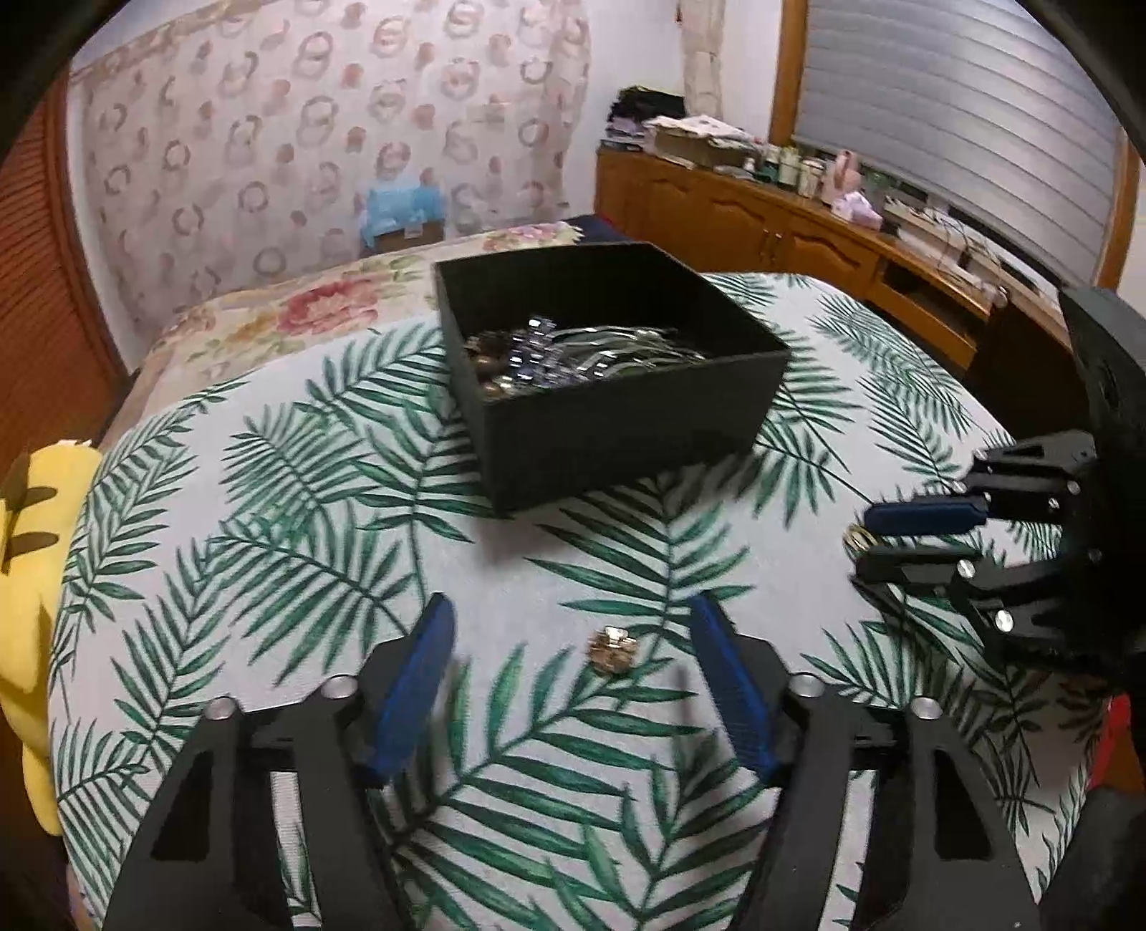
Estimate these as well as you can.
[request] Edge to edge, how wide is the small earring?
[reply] I'd put it at 1.5 cm.
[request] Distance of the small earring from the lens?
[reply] Depth: 13.4 cm.
